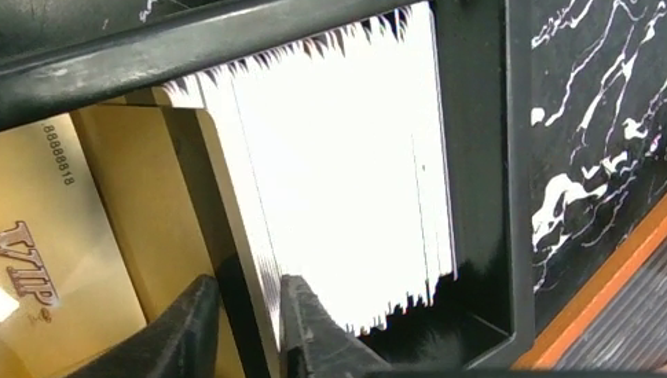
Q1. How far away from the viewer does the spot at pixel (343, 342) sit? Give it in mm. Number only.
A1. 96

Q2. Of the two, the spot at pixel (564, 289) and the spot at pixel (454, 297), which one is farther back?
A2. spot at pixel (564, 289)

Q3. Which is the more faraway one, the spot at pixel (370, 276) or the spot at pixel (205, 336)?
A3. spot at pixel (370, 276)

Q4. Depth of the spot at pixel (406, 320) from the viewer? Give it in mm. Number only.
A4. 186

